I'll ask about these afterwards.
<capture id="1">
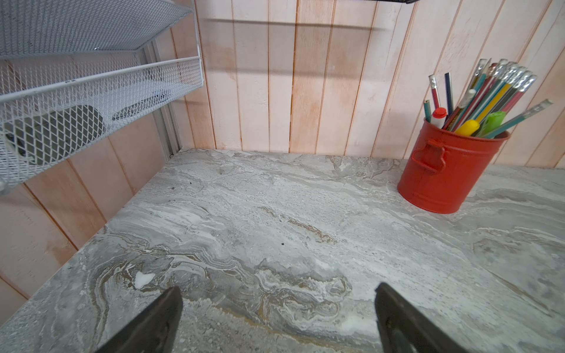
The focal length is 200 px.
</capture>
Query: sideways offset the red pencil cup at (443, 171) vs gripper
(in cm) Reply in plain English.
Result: Just about 23.0 cm right.
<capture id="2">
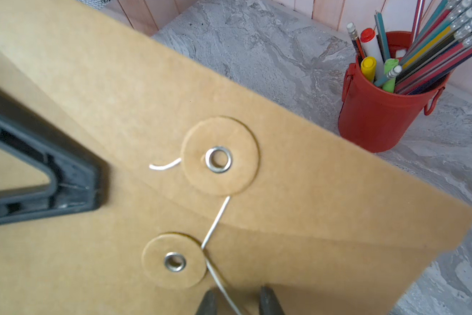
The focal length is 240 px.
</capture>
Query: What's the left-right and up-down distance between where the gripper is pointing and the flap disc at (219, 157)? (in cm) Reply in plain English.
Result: Move the gripper 0.7 cm left and 5.7 cm up.
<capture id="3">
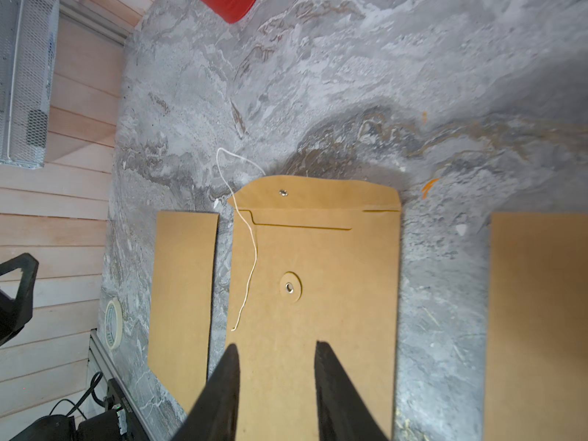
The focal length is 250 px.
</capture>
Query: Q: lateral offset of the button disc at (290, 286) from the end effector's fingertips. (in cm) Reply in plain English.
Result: 0.8 cm right, approximately.
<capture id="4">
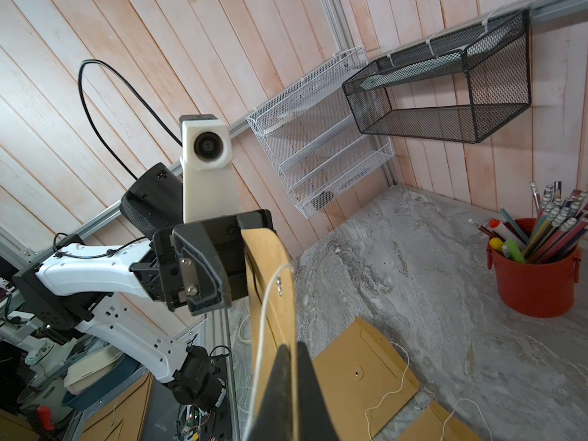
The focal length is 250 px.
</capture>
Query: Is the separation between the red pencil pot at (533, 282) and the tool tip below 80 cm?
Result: yes
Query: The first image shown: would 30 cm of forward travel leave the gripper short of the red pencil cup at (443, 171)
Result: no
